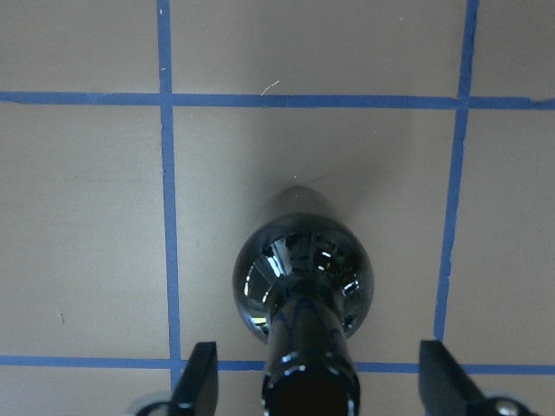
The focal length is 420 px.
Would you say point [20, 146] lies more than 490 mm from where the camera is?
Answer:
no
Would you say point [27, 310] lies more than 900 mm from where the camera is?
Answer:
no
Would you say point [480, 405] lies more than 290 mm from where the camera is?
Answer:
no
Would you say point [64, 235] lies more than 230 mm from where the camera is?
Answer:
yes
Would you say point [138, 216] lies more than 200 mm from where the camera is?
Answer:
yes
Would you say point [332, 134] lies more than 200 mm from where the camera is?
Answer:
yes
